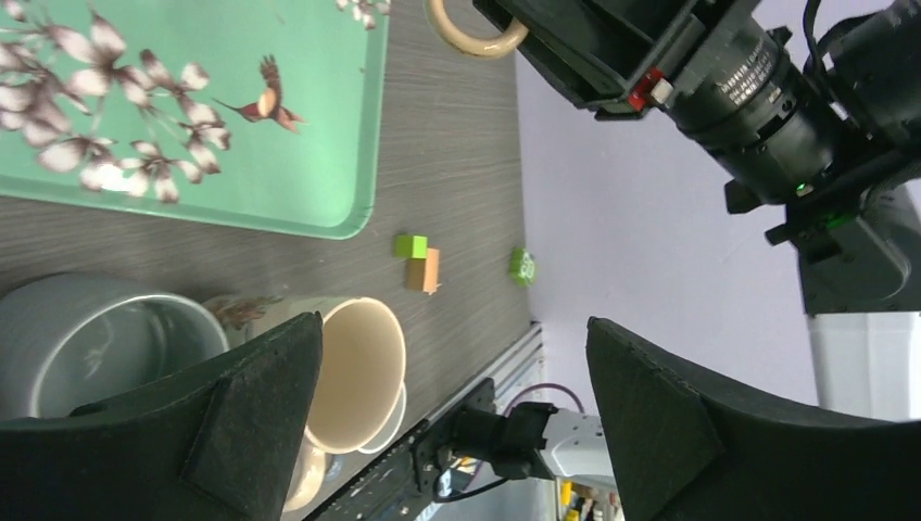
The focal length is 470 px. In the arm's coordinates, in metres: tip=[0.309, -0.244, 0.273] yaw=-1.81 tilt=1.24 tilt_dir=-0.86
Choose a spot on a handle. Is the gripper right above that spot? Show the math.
Handle: pixel (488, 49)
Where the gripper would land: (164, 300)
Offset right in the image: about 0.055 m
Offset up in the image: about 0.112 m
Image right, in the arm's axes = (cos(yaw), sin(yaw)) = (cos(-1.81), sin(-1.81)) = (-0.237, -0.972)
Image up, in the arm's axes = (-sin(yaw), cos(yaw)) = (0.972, -0.237)
Move = offset right * image right + offset up * image up = 0.055 * (-0.237, -0.972) + 0.112 * (0.972, -0.237) = (0.096, -0.080) m
Target = tip + move = (0.309, -0.244) + (0.096, -0.080) = (0.405, -0.324) m
Length of the move = sqrt(0.096^2 + (-0.080)^2) = 0.125 m
Lined up (within 0.02 m)? 0.125 >= 0.02, so no
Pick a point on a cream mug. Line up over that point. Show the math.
Cream mug: pixel (363, 366)
Where the gripper would land: (164, 300)
Offset right in the image: about 0.120 m
Offset up in the image: about -0.052 m
Image right, in the arm's axes = (cos(yaw), sin(yaw)) = (cos(-1.81), sin(-1.81)) = (-0.237, -0.972)
Image up, in the arm's axes = (-sin(yaw), cos(yaw)) = (0.972, -0.237)
Move = offset right * image right + offset up * image up = 0.120 * (-0.237, -0.972) + (-0.052) * (0.972, -0.237) = (-0.079, -0.104) m
Target = tip + move = (0.309, -0.244) + (-0.079, -0.104) = (0.230, -0.348) m
Length of the move = sqrt((-0.079)^2 + (-0.104)^2) = 0.131 m
Already lined up (within 0.02 m)? 0.131 >= 0.02, so no
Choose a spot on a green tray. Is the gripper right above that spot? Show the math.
Green tray: pixel (292, 183)
Where the gripper would land: (164, 300)
Offset right in the image: about 0.142 m
Offset up in the image: about 0.088 m
Image right, in the arm's axes = (cos(yaw), sin(yaw)) = (cos(-1.81), sin(-1.81)) = (-0.237, -0.972)
Image up, in the arm's axes = (-sin(yaw), cos(yaw)) = (0.972, -0.237)
Move = offset right * image right + offset up * image up = 0.142 * (-0.237, -0.972) + 0.088 * (0.972, -0.237) = (0.052, -0.159) m
Target = tip + move = (0.309, -0.244) + (0.052, -0.159) = (0.361, -0.403) m
Length of the move = sqrt(0.052^2 + (-0.159)^2) = 0.167 m
Lined up (within 0.02 m)? 0.167 >= 0.02, so no
